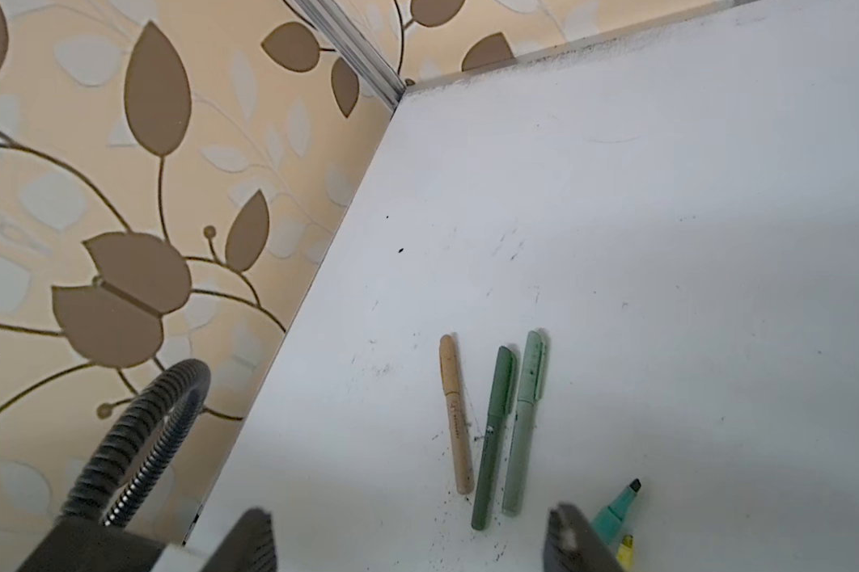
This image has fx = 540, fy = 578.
Annotating this image, I draw a line starting at the gripper and ending at the dark green pen seen at (505, 354). Does it head right or left? -> right
Seen from the wrist camera, should the robot steer its gripper left or right to approach the dark green pen seen at (505, 354)? -> right
